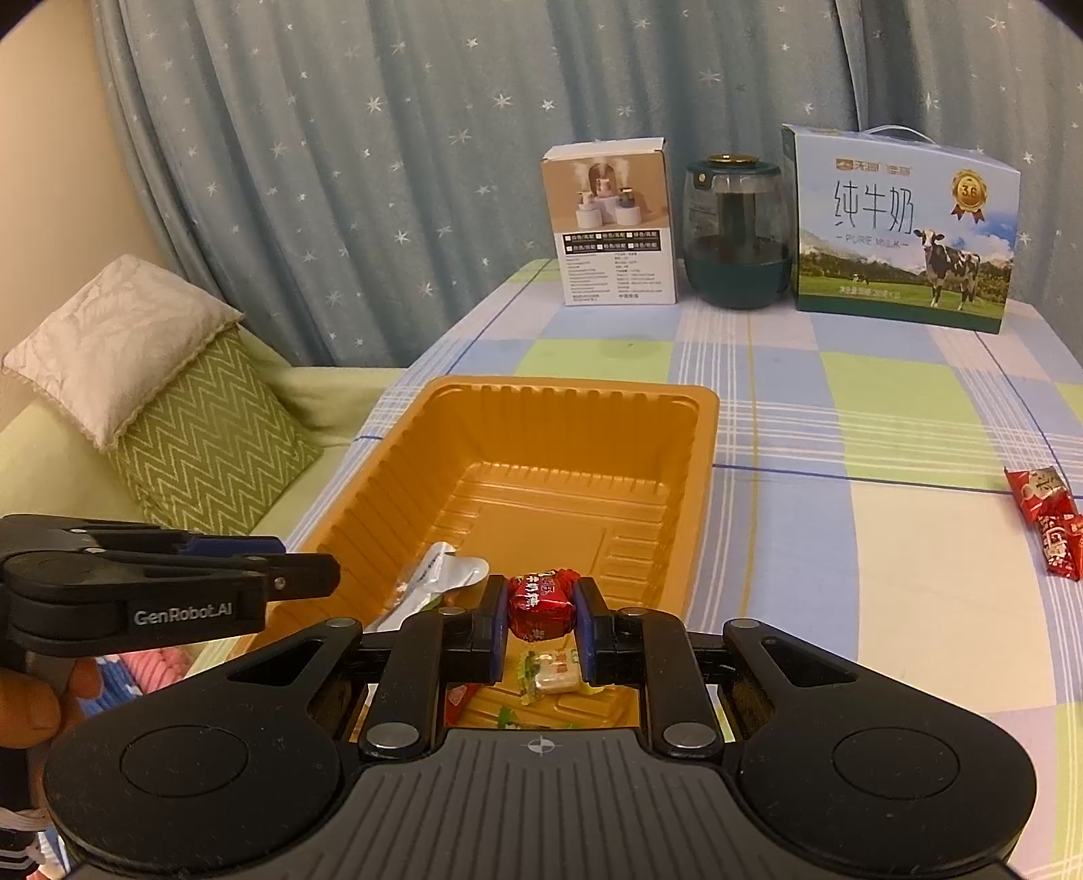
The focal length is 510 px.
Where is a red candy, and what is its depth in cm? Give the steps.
Location: (539, 600)
Edge pixels: (543, 572), (543, 640)
Size in pixels = 640 - 572 = 68 px
Actual size ≈ 1.9 cm
Depth = focal length · actual size / size in pixels = 510 · 1.9 / 68 = 14.2 cm
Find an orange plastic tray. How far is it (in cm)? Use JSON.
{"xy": [532, 474], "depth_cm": 37.9}
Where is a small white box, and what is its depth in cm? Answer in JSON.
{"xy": [607, 191], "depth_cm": 48.1}
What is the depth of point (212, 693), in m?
0.058
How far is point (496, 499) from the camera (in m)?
0.367
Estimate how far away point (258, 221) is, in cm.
95.2
